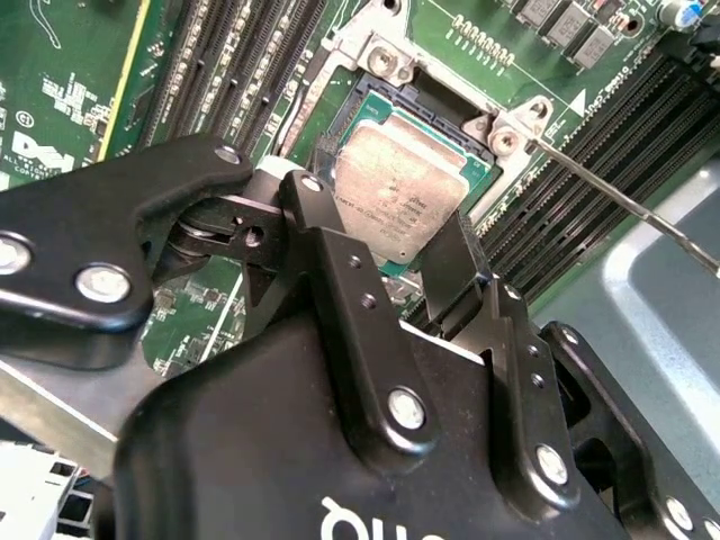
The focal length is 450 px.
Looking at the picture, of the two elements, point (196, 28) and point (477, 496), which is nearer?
point (477, 496)

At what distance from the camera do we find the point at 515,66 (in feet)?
0.445

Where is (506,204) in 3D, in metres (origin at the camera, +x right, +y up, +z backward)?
(0.054, 0.023, -0.163)

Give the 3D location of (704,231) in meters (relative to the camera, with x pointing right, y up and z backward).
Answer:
(0.120, 0.013, -0.153)

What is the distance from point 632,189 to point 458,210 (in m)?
0.065

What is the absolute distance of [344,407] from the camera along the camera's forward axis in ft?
0.222

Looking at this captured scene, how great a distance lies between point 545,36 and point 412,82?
4.0cm

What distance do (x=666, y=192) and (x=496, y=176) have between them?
66 mm

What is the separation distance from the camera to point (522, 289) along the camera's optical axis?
0.186 metres

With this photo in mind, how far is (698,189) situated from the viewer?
15.9 cm

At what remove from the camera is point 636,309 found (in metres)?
0.160

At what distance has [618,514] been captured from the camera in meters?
0.088

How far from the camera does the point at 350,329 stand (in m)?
0.074

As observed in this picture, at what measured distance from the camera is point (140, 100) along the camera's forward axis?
0.407 ft

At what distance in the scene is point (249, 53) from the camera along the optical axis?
0.429 ft

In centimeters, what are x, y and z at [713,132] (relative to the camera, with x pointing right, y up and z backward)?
(11.8, 4.5, -14.6)

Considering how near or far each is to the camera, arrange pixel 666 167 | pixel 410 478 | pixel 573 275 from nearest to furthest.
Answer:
1. pixel 410 478
2. pixel 666 167
3. pixel 573 275

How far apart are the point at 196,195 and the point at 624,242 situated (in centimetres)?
16.1

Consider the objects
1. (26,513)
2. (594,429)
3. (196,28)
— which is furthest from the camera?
(26,513)

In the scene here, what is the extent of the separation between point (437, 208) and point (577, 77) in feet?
0.194

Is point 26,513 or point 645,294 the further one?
point 26,513

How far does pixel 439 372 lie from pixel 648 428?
5.7 centimetres

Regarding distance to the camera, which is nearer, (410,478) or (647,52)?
(410,478)
